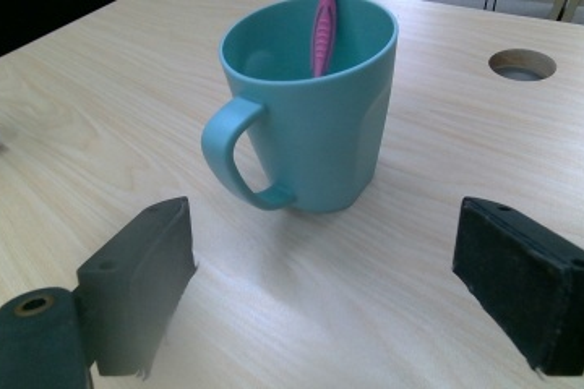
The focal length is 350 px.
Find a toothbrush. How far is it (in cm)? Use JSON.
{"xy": [320, 39], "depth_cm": 19.3}
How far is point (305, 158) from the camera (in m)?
0.178
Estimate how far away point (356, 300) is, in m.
0.186
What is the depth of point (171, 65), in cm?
37.5
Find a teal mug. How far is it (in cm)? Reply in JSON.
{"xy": [312, 119], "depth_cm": 15.6}
